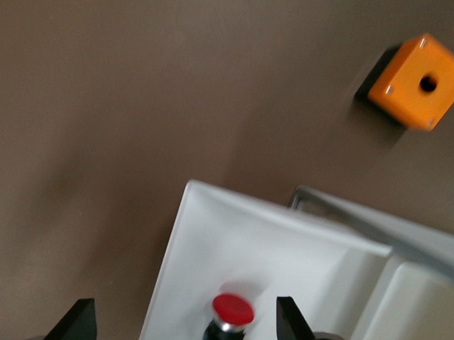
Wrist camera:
How far does the orange box at <416, 82> sit from the gripper fingertips? 35.4 cm
Teleop check — nudging the hand 5.7 cm forward, would it still be short of the red button at <228, 325>? Yep
Where's the red button at <228, 325> relative to the claw, left or right? Right
Should the gripper go up or down in the onboard camera view so it's aimed squarely at the red button at <228, 325>? Down
